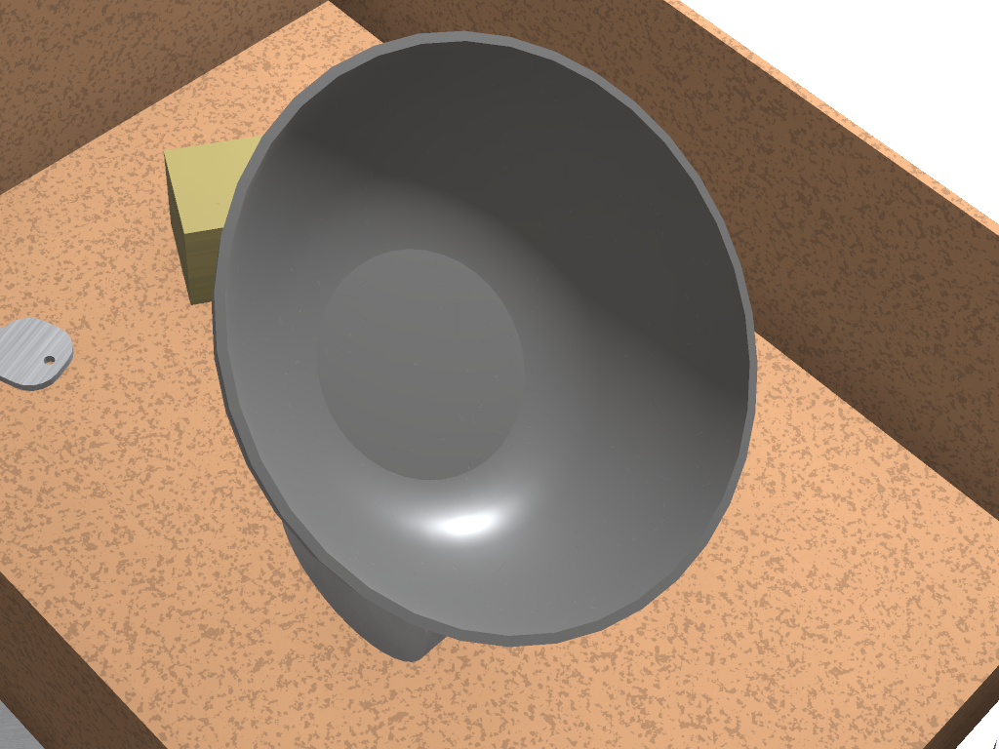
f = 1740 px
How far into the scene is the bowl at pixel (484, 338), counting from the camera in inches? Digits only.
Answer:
21.3
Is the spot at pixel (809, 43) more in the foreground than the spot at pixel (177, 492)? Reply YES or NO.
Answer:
NO
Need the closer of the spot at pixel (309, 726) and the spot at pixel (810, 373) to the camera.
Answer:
spot at pixel (309, 726)
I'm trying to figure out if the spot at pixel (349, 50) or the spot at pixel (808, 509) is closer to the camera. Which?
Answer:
spot at pixel (808, 509)
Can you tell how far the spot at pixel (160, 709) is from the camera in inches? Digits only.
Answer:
21.8
